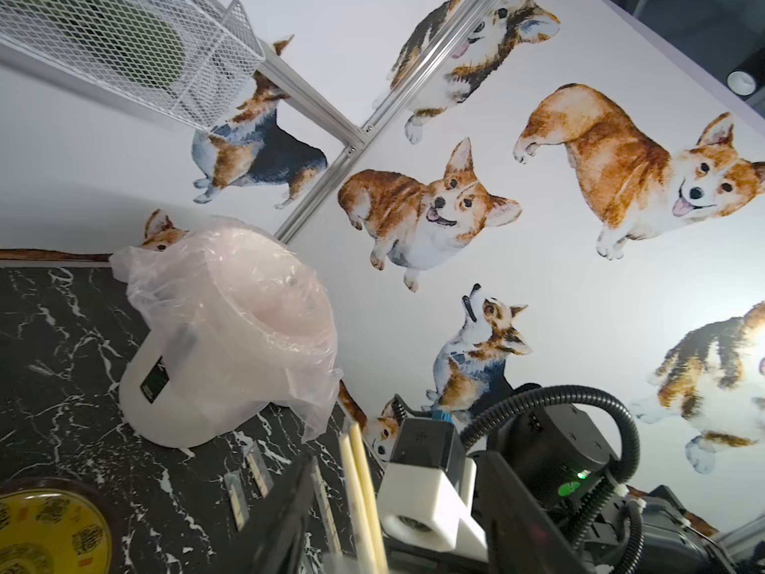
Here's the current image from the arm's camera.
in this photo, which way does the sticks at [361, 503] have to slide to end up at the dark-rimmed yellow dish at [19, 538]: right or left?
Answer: left
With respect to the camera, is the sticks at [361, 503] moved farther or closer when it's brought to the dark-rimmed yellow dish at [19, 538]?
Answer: farther
